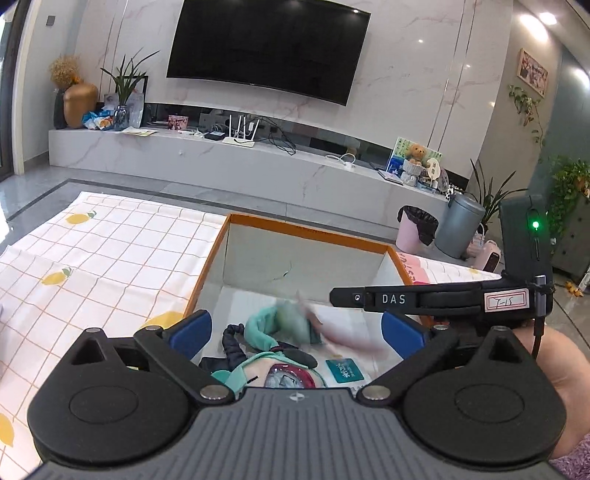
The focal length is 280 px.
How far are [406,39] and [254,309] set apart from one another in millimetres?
1963

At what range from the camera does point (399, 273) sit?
305 millimetres

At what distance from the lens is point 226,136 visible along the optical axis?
168.0 cm

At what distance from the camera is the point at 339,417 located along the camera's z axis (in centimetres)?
5.4

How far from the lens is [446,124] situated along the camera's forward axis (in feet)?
5.467

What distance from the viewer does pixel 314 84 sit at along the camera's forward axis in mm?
1491

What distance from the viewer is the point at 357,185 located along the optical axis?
167.1cm

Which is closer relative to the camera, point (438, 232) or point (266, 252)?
point (266, 252)

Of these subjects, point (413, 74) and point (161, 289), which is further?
point (413, 74)

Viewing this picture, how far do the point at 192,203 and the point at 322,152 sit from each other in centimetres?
92.7

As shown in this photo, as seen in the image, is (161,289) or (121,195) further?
(121,195)

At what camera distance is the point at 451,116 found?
64.15 inches

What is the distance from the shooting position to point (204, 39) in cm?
130.1

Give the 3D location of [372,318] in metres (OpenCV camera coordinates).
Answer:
(0.103, 0.097, 0.356)

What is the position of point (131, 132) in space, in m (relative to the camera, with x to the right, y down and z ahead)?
(-1.068, -0.745, 1.447)

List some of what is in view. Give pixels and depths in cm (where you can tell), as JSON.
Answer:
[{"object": "orange-rimmed box", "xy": [306, 229]}, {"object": "lemon-print checked cloth", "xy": [111, 259], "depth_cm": 36.2}, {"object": "teal-haired plush doll", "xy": [258, 369]}, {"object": "teal-labelled packet", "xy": [345, 369]}]

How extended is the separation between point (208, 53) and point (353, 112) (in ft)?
3.391

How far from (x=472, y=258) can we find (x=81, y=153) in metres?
2.964
